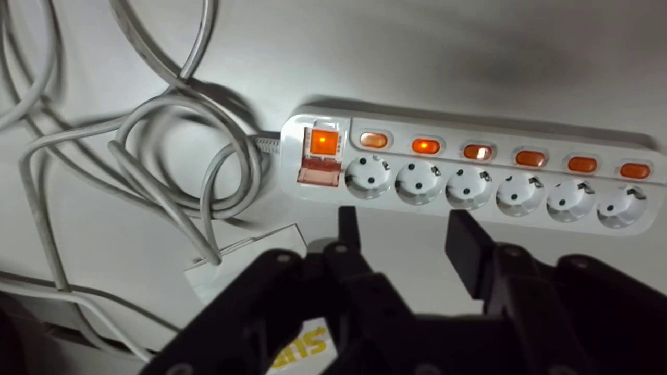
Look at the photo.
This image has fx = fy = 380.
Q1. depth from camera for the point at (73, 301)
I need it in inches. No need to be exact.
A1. 16 in

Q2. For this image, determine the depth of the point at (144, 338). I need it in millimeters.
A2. 447 mm

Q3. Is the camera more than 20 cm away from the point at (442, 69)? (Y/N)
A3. Y

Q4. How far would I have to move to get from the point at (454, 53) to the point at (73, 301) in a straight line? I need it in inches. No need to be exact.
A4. 18 in

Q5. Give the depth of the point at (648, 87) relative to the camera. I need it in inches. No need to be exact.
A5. 13 in

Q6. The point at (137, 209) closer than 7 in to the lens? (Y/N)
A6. N

